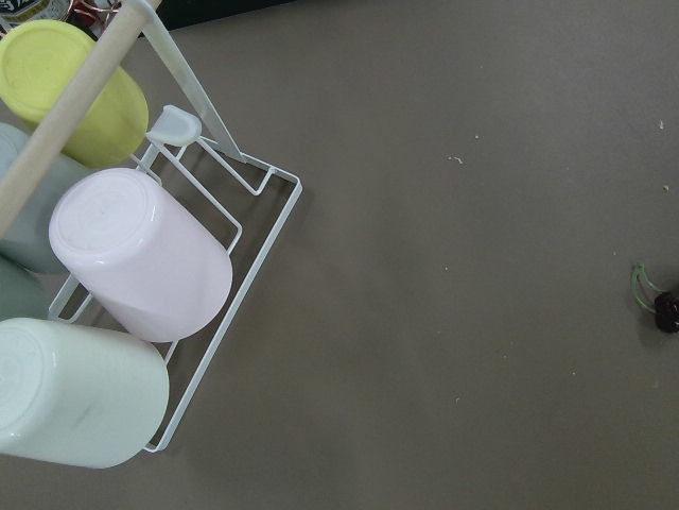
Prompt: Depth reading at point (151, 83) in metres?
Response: 0.444 meters.

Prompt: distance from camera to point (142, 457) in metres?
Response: 0.354 meters.

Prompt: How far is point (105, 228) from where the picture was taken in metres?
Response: 0.227 meters.

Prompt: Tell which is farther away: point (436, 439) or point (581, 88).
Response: Point (581, 88).

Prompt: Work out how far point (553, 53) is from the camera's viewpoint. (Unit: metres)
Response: 0.422 meters.

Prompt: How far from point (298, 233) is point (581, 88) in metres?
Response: 0.265 meters.

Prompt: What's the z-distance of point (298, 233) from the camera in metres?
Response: 0.393 meters.

